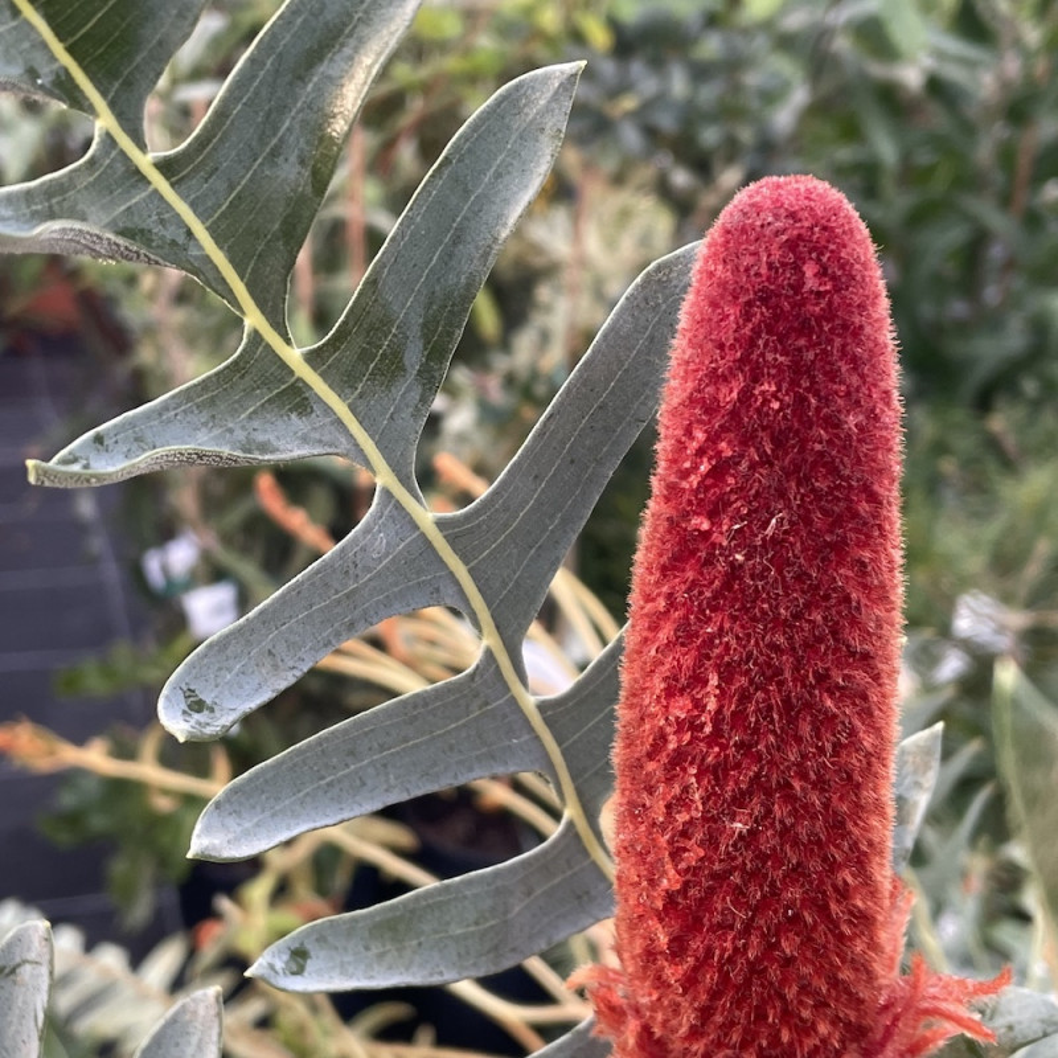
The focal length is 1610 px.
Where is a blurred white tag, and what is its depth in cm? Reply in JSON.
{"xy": [171, 564], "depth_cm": 61.7}
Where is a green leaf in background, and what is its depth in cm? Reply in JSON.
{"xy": [370, 327], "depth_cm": 26.4}
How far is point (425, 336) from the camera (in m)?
0.266
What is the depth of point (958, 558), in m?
0.478
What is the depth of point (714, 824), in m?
0.252
